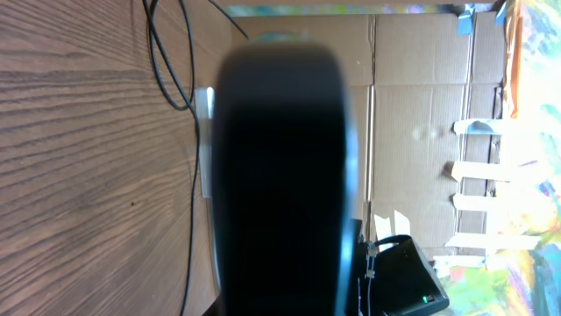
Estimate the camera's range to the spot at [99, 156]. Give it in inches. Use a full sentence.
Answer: The spot at [99, 156] lies at roughly 10 in from the camera.
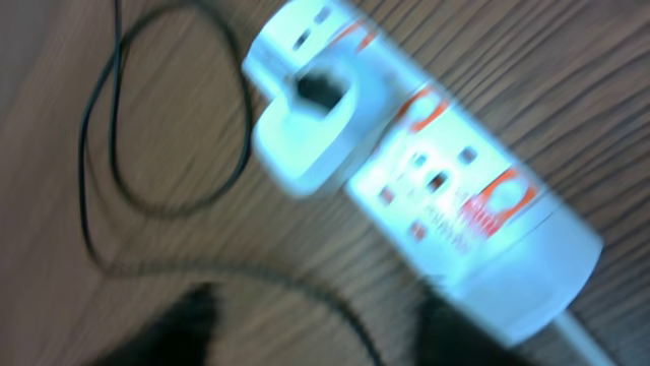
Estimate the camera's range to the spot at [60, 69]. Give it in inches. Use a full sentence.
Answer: The spot at [60, 69] lies at roughly 13 in from the camera.
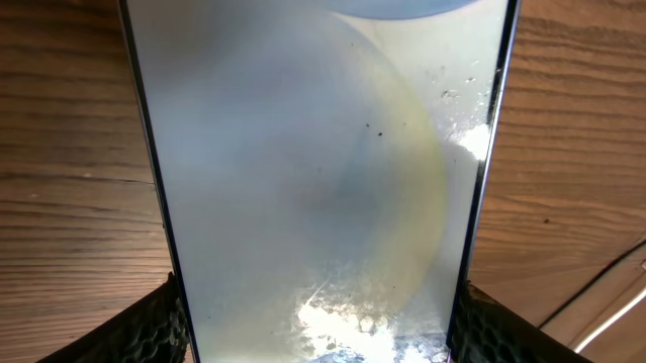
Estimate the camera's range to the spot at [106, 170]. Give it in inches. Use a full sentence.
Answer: The spot at [106, 170] lies at roughly 5 in from the camera.
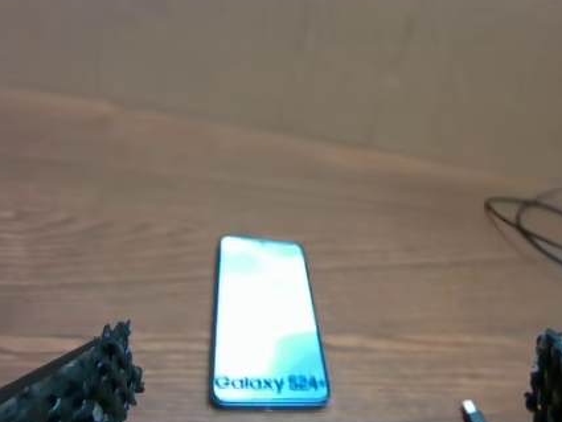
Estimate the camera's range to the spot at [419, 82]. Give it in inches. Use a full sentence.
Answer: The spot at [419, 82] lies at roughly 25 in from the camera.
